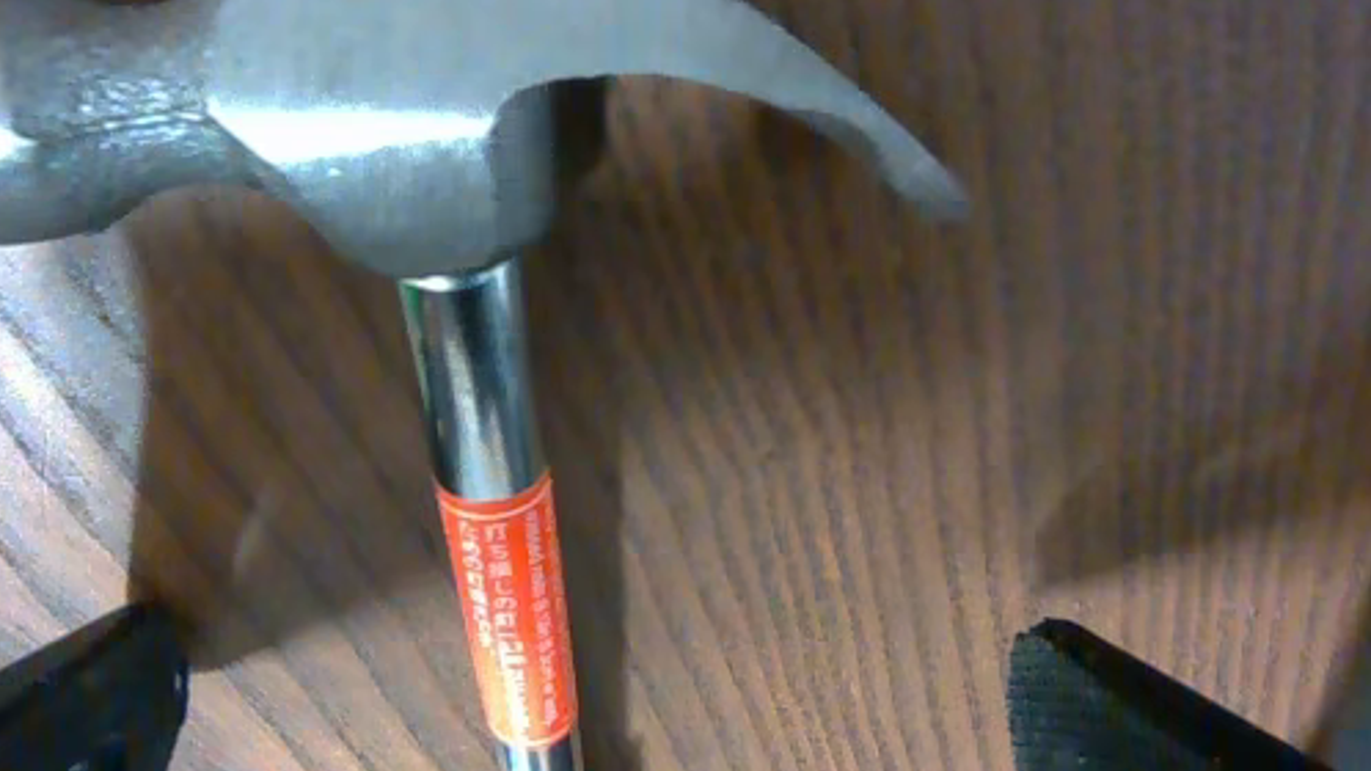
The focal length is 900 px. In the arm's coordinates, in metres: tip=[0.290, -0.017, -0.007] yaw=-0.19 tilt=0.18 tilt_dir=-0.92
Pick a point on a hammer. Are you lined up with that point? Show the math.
Hammer: pixel (353, 81)
Where the gripper would land: (587, 623)
Offset right in the picture ~ -0.015 m
Offset up in the picture ~ 0.064 m
Picture right, in the arm's axes = (cos(yaw), sin(yaw)) = (cos(-0.19), sin(-0.19)) = (0.982, -0.189)
Picture up, in the arm's axes = (-sin(yaw), cos(yaw)) = (0.189, 0.982)
Move = offset right * picture right + offset up * picture up = -0.015 * (0.982, -0.189) + 0.064 * (0.189, 0.982) = (-0.003, 0.066) m
New position = tip + move = (0.290, -0.017) + (-0.003, 0.066) = (0.287, 0.049) m
Length of the move = sqrt((-0.003)**2 + 0.066**2) = 0.066 m
Lined up (within 0.02 m)? 0.066 >= 0.02, so no
